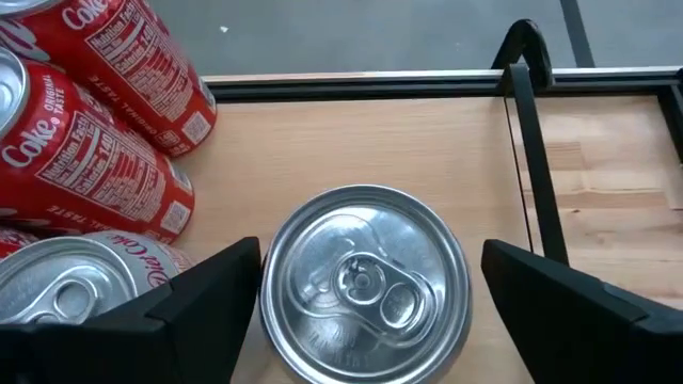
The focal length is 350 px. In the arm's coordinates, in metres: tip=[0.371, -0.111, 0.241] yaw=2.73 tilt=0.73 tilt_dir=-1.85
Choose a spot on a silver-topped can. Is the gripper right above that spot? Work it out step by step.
Silver-topped can: pixel (363, 283)
Spot straight below the gripper: (381, 251)
Gap right in the image ≈ -0.005 m
Gap up in the image ≈ -0.011 m
Image right, in the arm's axes = (cos(yaw), sin(yaw)) = (cos(2.73), sin(2.73)) = (-0.916, 0.400)
Image up, in the arm's axes = (-sin(yaw), cos(yaw)) = (-0.400, -0.916)
Move = gap right × image right + gap up × image up = -0.005 × (-0.916, 0.400) + (-0.011) × (-0.400, -0.916) = (0.009, 0.008) m
New position = tip + move = (0.371, -0.111) + (0.009, 0.008) = (0.380, -0.103) m
Length of the move = √(0.009² + 0.008²) = 0.012 m
Lined up (within 0.02 m)? 0.012 < 0.02, so yes
